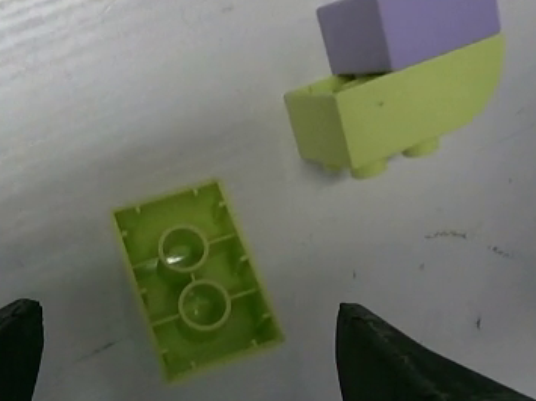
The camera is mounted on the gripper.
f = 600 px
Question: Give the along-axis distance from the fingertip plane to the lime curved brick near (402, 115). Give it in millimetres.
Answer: 35 mm

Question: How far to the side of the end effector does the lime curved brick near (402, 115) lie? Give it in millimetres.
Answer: right: 53 mm

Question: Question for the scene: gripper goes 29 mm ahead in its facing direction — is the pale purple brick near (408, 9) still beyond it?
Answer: yes

